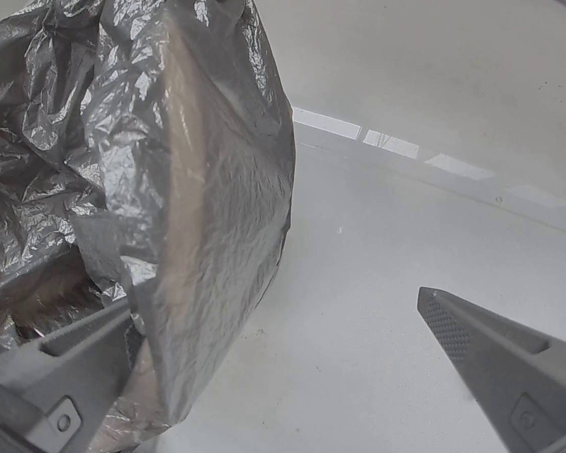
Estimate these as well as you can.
The depth of the spot at [401, 269] is 29.1cm.
A straight line from the spot at [401, 269] to the spot at [490, 172] would be 16.7cm long.
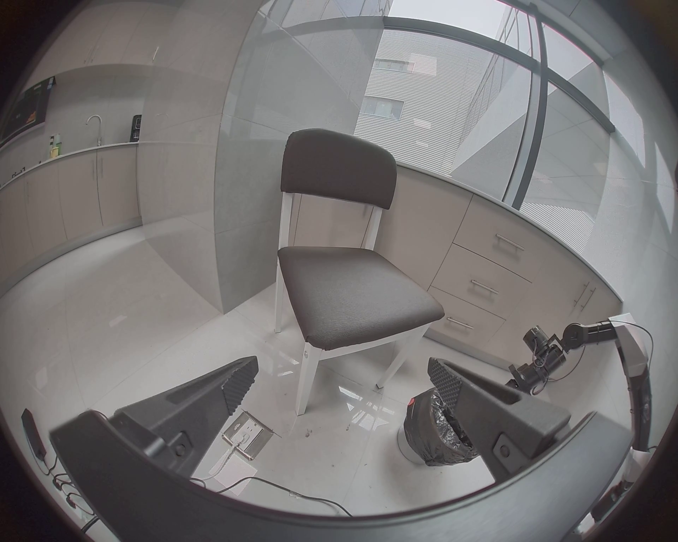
The depth of the spot at [377, 360] is 78.0cm.
A straight line from the spot at [280, 175] to the spot at [381, 282] would be 64.6cm long.
